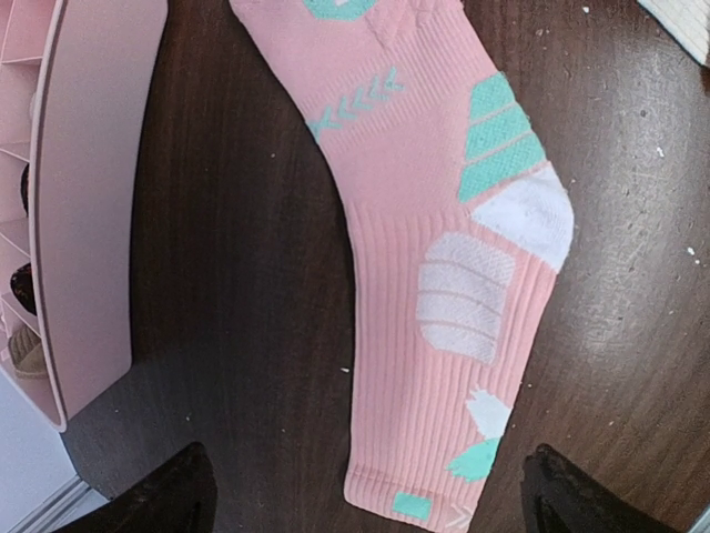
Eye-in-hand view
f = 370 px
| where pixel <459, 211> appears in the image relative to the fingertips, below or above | above |
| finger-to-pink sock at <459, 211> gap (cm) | 10.5 |
